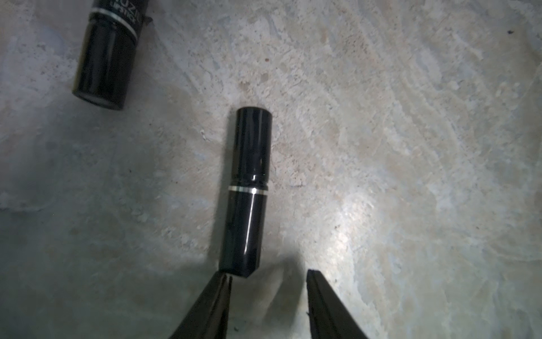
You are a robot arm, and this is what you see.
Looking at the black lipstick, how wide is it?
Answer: It's about 1.9 cm across.
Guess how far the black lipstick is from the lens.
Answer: Looks like 9.3 cm.
